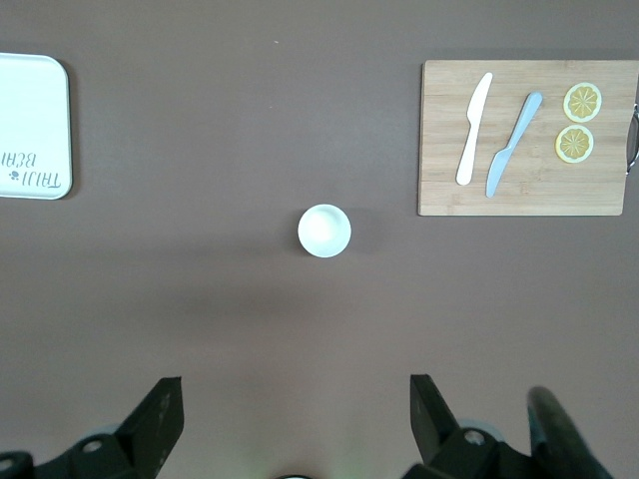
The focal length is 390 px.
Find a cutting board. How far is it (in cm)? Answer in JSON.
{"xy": [540, 184], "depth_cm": 61.2}
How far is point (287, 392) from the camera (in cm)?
67.5
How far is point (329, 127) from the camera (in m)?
0.610
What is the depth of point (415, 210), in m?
0.628
